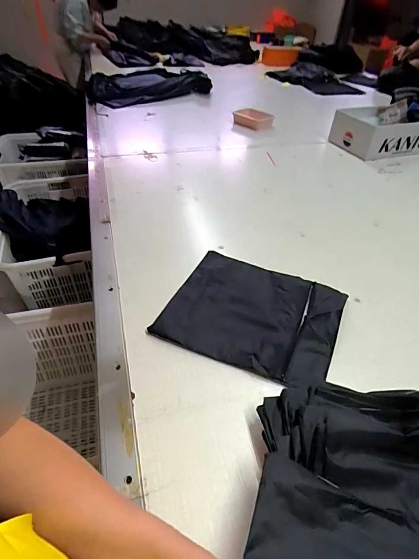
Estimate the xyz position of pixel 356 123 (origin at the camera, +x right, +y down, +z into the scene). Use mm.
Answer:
(582, -616, 1317)

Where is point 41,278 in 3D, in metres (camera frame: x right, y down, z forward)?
(-0.727, -0.005, 1.440)

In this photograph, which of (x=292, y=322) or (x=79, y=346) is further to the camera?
(x=79, y=346)

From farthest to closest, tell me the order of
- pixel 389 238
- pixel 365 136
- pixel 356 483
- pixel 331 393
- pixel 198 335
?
pixel 365 136, pixel 389 238, pixel 198 335, pixel 331 393, pixel 356 483

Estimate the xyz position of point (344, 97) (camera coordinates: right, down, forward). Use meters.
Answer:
(0.916, -1.236, 2.258)

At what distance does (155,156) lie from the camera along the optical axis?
1.18m

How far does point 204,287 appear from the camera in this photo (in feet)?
2.24

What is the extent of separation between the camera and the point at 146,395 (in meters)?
0.52

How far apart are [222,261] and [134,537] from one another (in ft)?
1.80

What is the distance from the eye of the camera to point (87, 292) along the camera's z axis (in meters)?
1.56

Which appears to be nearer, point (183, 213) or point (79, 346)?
point (183, 213)

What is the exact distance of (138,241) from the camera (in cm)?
91.1

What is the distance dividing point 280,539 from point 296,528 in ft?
0.07

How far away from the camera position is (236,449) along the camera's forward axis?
0.46 m

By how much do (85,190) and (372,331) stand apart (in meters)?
1.74

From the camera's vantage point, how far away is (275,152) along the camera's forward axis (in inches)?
48.69

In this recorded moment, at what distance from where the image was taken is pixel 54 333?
4.061 feet

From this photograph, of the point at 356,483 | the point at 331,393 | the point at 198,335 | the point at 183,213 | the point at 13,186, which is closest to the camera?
the point at 356,483

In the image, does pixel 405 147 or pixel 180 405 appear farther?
pixel 405 147

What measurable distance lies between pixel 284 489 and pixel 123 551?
0.19 m

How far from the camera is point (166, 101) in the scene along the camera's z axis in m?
1.74

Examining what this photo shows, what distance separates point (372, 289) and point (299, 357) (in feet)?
0.92

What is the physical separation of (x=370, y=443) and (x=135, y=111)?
1.66 metres
